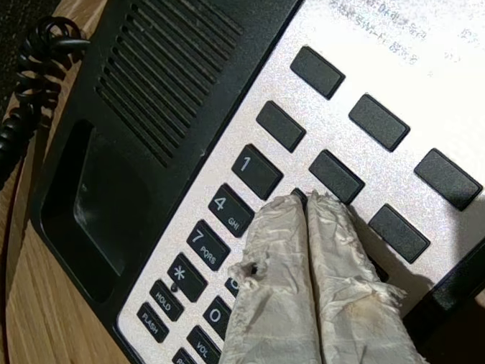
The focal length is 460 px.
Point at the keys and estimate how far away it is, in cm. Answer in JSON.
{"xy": [257, 173], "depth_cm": 13.5}
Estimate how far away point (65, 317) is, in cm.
24.6
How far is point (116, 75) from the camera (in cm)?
16.1
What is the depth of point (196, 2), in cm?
13.9
